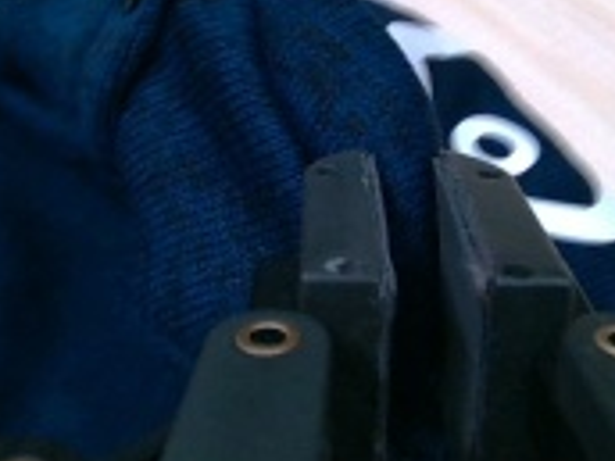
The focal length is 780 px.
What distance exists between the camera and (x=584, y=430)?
2.44 inches

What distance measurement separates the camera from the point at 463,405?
3.10 inches

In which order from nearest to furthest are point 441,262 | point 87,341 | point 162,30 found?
point 441,262
point 162,30
point 87,341

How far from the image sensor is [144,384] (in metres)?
0.19

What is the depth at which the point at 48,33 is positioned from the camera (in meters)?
0.13

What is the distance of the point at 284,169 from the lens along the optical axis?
0.10 meters

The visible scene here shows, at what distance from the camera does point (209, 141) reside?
4.30 inches

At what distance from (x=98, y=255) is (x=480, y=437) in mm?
153

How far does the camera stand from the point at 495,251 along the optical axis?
0.248 ft

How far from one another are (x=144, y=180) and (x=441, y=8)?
181mm

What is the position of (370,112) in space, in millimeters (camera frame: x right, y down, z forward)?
(8, -16, 102)

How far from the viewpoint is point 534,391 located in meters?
0.07

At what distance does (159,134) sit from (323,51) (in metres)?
0.03

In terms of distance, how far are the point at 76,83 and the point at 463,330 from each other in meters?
0.07

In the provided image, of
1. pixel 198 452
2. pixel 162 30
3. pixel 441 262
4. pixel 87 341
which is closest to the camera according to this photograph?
pixel 198 452

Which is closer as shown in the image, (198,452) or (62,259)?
(198,452)

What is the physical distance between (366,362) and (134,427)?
0.12m

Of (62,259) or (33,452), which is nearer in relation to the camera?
(33,452)

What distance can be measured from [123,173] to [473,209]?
0.05 meters

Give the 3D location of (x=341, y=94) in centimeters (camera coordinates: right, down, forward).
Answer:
(0.5, -1.9, 10.5)

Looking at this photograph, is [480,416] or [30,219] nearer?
[480,416]

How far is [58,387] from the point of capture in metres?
0.19

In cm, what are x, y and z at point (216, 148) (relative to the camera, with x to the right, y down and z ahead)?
(-1.3, -1.2, 10.8)
